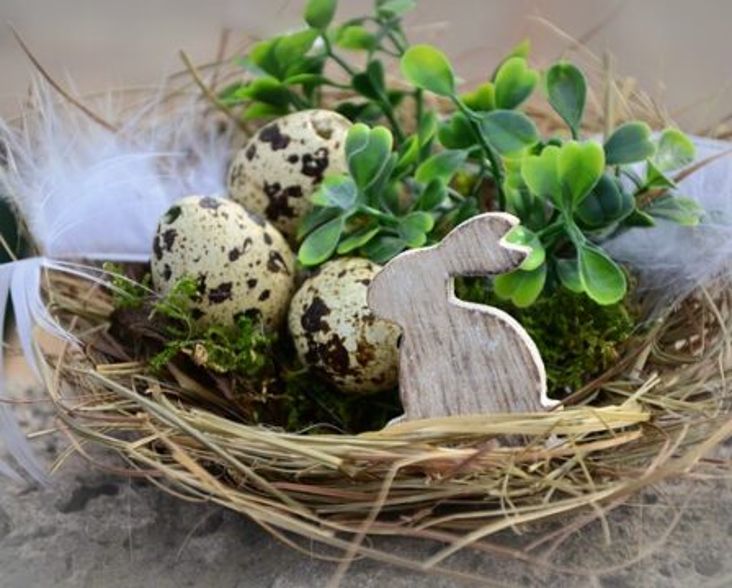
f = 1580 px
> How long is the small twig seen at (58, 84) please? Roughly is fine. Write numbers in words.
four centimetres
> Could you estimate how far the plant stem seen at (486, 149) is from the camera? Roughly is fine. Write numbers in words.
thirty-three centimetres
> Which one's further back, the small twig seen at (58, 84) or the speckled quail egg seen at (224, 260)?
the small twig
